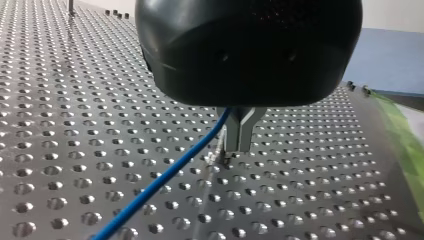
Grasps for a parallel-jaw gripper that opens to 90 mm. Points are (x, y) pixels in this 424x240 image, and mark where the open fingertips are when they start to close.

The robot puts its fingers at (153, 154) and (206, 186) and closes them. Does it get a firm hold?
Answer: Yes

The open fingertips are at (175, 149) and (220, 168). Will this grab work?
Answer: Yes

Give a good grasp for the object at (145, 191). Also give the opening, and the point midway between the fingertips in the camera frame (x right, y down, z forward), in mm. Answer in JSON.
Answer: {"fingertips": [[154, 160], [197, 184]], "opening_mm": 35, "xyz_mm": [-26, 27, 196]}

